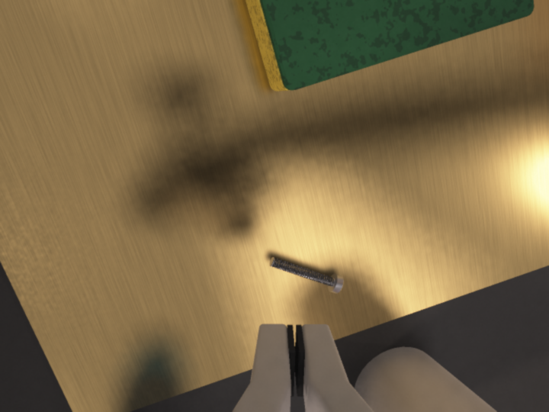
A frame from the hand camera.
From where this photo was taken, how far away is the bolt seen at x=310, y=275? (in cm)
In camera coordinates, the bolt seen at x=310, y=275 has a depth of 21.4 cm.
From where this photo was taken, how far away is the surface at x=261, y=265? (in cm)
In camera coordinates, the surface at x=261, y=265 has a depth of 21.5 cm.
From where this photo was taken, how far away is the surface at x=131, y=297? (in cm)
In camera coordinates, the surface at x=131, y=297 has a depth of 20.6 cm.
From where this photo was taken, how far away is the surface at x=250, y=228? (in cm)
In camera coordinates, the surface at x=250, y=228 has a depth of 20.9 cm.
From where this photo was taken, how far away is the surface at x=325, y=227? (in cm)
In camera coordinates, the surface at x=325, y=227 has a depth of 21.7 cm.
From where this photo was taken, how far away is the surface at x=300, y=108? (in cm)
In camera coordinates, the surface at x=300, y=108 has a depth of 20.0 cm.
